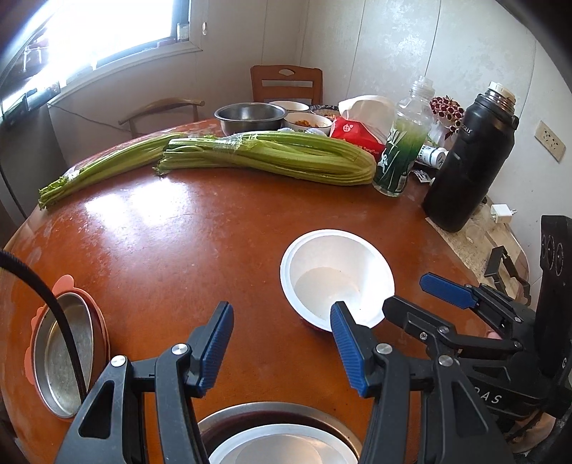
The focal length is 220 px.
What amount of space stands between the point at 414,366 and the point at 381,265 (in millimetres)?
146

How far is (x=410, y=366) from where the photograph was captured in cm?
6.7

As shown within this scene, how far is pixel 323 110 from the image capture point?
540mm

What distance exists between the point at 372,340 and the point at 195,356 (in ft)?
0.24

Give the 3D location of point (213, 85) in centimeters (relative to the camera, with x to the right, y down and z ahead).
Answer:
(-39.7, -92.6, 93.5)

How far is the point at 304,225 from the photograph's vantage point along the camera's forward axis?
11.83 inches

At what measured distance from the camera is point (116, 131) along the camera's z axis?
0.81 meters

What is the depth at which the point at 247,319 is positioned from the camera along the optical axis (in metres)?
0.21

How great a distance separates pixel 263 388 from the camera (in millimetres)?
170

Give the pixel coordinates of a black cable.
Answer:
(63, 323)

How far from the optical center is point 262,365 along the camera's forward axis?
18.4cm

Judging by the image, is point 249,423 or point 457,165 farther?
point 457,165

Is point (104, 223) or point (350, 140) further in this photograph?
point (350, 140)

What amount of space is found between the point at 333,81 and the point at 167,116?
3.037ft

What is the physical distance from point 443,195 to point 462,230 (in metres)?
0.11

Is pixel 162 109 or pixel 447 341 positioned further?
pixel 162 109

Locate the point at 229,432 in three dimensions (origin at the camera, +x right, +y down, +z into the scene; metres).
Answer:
(-0.040, 0.134, 0.115)

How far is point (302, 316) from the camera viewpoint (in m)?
0.16
